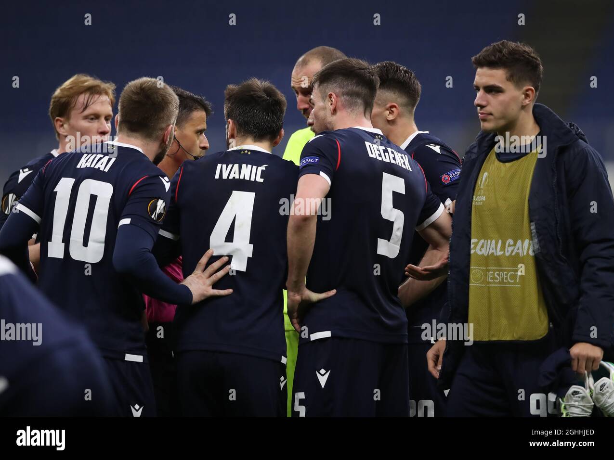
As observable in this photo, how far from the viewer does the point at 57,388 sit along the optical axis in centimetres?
213

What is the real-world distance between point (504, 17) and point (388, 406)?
1596 centimetres

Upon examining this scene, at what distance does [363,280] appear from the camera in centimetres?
623

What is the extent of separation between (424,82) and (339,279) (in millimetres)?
15375

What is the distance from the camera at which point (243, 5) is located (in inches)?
865

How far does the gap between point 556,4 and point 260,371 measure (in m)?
16.6

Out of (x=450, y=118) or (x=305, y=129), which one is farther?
(x=450, y=118)

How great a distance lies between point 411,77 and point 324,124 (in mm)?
1539

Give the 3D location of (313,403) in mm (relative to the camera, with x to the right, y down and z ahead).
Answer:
(27, 739, 6086)

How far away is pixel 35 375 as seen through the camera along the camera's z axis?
2146 millimetres

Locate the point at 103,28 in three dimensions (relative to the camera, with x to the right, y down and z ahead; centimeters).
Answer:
(-303, -300, 2132)

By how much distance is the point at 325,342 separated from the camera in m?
6.13

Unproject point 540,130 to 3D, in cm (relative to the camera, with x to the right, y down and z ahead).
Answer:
(99, -42, 610)

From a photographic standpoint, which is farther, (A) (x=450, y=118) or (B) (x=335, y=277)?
(A) (x=450, y=118)

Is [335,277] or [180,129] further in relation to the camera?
[180,129]

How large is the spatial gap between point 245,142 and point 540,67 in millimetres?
1368

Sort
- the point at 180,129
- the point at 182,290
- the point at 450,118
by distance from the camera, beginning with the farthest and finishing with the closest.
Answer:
the point at 450,118 → the point at 180,129 → the point at 182,290

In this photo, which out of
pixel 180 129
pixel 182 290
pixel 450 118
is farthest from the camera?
pixel 450 118

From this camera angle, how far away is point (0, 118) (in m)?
20.0

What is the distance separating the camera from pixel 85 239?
588 centimetres

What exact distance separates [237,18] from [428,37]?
2917 mm

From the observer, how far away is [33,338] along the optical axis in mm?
2041

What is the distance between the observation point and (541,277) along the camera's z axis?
5.85 m
